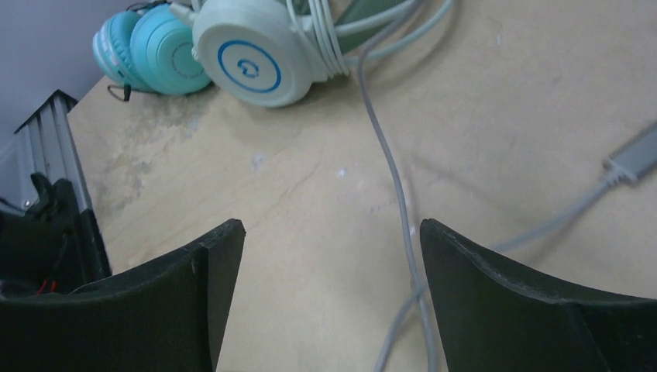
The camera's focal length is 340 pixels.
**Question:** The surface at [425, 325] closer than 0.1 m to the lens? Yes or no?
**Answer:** No

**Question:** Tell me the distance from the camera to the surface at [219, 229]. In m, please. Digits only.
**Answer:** 0.129

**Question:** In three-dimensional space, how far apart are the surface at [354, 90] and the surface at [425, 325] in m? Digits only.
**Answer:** 0.189

